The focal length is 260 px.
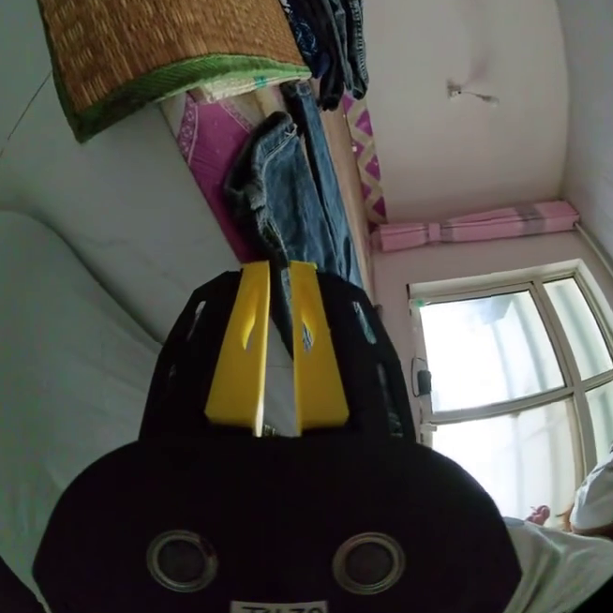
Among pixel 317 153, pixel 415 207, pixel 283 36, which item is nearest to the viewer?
pixel 283 36

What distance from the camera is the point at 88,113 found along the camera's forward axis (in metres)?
0.073

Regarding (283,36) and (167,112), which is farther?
(283,36)

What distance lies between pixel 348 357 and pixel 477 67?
7.393 ft

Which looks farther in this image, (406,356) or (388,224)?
(388,224)

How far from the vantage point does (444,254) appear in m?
1.978

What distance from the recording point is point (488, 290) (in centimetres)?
182.7

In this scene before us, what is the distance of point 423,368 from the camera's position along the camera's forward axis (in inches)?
61.18

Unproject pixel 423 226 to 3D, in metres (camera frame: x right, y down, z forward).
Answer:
(0.959, -0.617, 1.979)

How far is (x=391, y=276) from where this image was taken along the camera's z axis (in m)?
1.970

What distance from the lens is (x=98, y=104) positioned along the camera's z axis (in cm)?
7.2

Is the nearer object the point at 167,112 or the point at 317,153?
the point at 167,112

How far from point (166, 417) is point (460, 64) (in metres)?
2.254

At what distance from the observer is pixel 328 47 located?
1.033 ft

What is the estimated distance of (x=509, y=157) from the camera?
160.2 centimetres

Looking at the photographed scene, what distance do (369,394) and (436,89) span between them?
2178mm

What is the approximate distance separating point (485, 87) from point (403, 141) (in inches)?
31.14

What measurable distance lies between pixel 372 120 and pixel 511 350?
6.331 feet

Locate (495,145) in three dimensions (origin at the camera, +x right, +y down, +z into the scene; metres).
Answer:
(1.558, -1.191, 1.555)

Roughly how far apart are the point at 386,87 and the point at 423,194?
93.0 cm

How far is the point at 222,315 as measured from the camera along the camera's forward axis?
0.089 meters

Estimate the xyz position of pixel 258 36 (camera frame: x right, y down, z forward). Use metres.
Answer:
(-0.035, -0.208, 0.133)

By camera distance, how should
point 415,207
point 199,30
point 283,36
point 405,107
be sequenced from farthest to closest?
point 415,207
point 405,107
point 283,36
point 199,30
